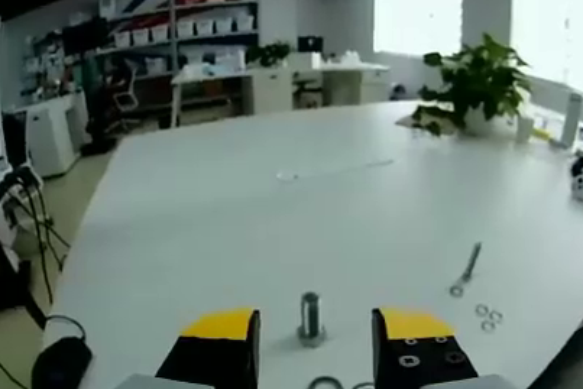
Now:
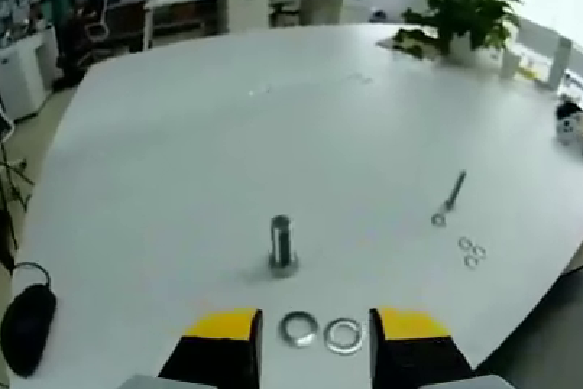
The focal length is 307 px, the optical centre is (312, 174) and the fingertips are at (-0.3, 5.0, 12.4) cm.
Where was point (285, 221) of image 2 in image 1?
[314, 297]
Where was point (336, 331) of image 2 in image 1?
out of view
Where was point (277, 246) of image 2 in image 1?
[306, 319]
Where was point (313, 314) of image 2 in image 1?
[338, 378]
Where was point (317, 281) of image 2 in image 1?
[343, 350]
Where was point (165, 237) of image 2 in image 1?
[200, 309]
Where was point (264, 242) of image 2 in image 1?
[294, 316]
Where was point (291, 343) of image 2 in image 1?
out of view
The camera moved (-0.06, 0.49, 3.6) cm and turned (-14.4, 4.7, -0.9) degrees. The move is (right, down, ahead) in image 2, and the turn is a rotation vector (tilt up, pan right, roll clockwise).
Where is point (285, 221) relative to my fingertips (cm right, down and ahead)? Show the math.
In image 1: (314, 297)
Lens distortion: small
With the camera's turn undone = (314, 297) rotated by (14.4, -4.7, 0.9) degrees = (288, 214)
Disparity in y = 214 - 221 = -7 px, too small to triangulate
Depth ~ 26.9 cm
Right of the camera = (x - centre x) * depth / focal length = (285 - 312) * 26.9 / 307 = -2.4 cm
Down from the camera = (y - centre y) * depth / focal length = (221 - 174) * 26.9 / 307 = 4.1 cm
Offset = (right, down, depth) - fingertips = (-2.4, 4.1, 26.9) - (-0.3, 5.0, 12.4) = (-2.1, -0.9, 14.5) cm
If I closed now, would that point be between the fingertips? no
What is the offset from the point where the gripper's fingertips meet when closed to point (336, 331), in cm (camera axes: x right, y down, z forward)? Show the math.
In image 1: out of view, so can't triangulate
Depth ~ 25.2 cm
Right of the camera ~ 2.2 cm
Down from the camera ~ 14.3 cm
Offset = (right, down, depth) - fingertips = (2.2, 14.3, 25.2) - (-0.3, 5.0, 12.4) = (2.5, 9.3, 12.8) cm
If I closed now, would that point be between the fingertips? no
